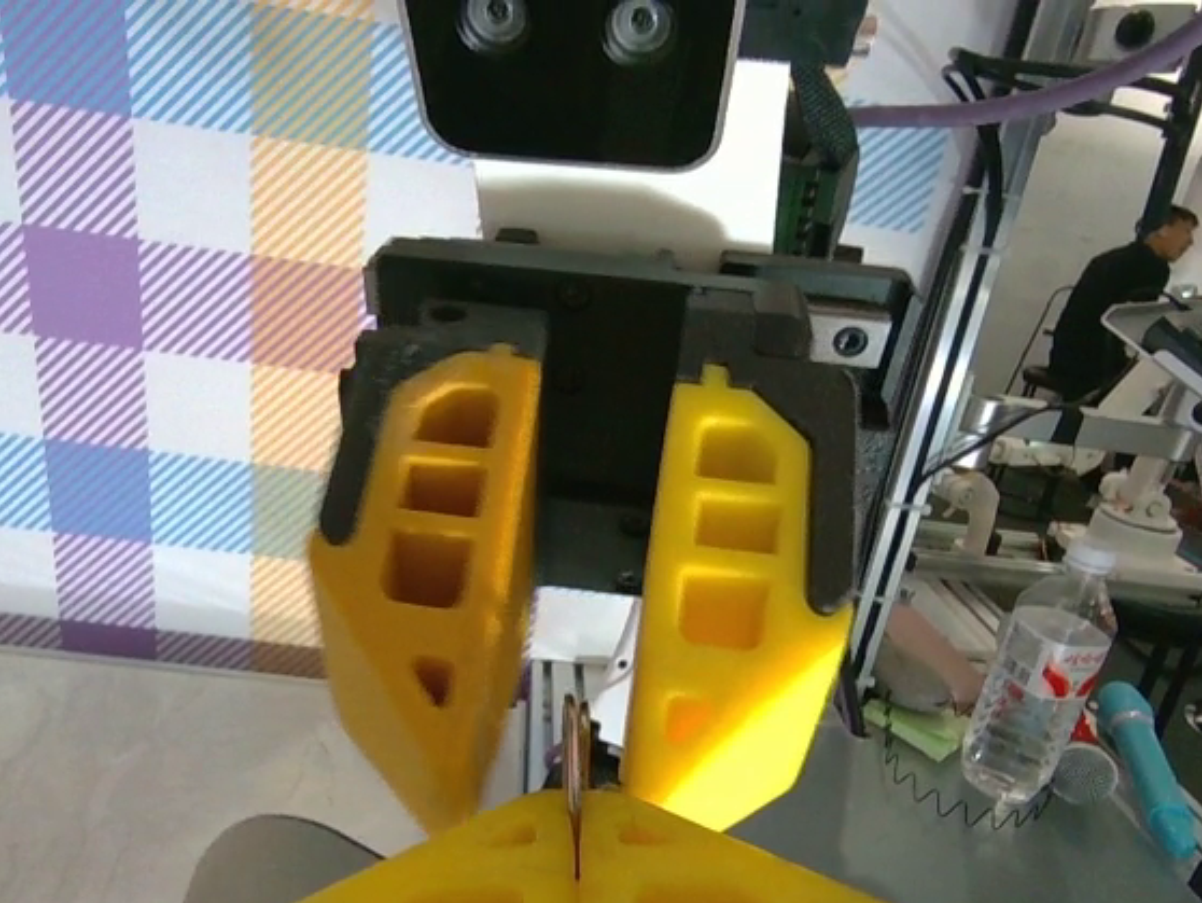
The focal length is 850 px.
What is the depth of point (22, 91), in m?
0.62
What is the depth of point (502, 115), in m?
0.13
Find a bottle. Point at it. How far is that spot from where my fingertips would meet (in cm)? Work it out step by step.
Where the fingertips would meet: pixel (576, 840), depth ≈ 9.3 cm
Bottle: pixel (1058, 634), depth ≈ 64.7 cm
Forward = object depth − fingertip depth = 64.7 − 9.3 = 55.4 cm
Right of the fingertips ≈ 37.6 cm
Down from the fingertips ≈ 5.3 cm
Total distance = √(forward² + right² + down²) = √(55.4² + 37.6² + 5.3²) = 67.2 cm
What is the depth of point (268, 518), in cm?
75.5
